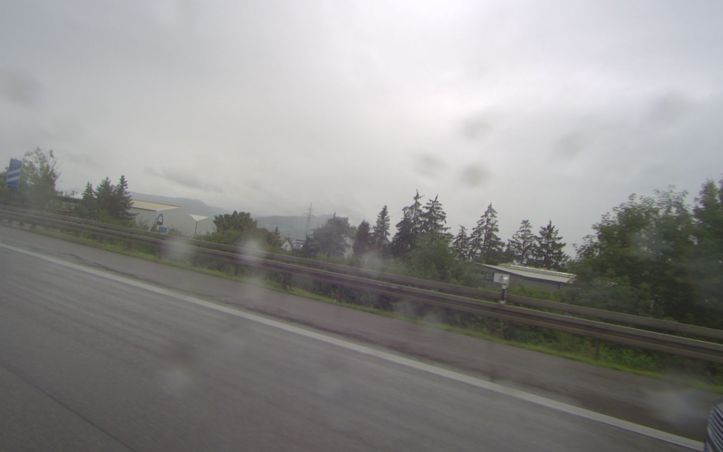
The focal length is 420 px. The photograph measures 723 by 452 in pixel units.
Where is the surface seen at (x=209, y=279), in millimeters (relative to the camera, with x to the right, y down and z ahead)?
(-4268, 1440, 11577)

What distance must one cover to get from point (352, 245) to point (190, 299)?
6744 centimetres

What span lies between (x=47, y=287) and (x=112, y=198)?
69494mm

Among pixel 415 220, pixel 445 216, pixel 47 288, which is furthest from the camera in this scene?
pixel 415 220

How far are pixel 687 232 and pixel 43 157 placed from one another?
105 feet

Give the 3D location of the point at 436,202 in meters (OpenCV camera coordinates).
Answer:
(12.14, -3.68, 68.05)

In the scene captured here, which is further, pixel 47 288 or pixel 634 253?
pixel 634 253

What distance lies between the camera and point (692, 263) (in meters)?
11.9

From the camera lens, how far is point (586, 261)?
14741 mm

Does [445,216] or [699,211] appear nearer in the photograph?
[699,211]

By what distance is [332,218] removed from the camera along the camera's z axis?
64280 millimetres

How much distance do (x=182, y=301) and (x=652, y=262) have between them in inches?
509

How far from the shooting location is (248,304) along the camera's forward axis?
824 centimetres

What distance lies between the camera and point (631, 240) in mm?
14068

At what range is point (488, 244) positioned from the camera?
70054mm

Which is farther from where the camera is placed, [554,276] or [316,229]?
[316,229]

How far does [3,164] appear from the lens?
23942mm

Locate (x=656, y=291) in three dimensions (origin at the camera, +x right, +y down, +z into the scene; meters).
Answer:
(9.10, 1.95, 13.04)

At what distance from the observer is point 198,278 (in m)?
11.3

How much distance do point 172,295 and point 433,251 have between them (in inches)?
366

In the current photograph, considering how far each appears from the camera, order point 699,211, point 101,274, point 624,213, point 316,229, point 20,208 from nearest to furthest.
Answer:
point 101,274 → point 699,211 → point 624,213 → point 20,208 → point 316,229

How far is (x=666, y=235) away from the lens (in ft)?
47.0

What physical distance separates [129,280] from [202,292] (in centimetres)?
178
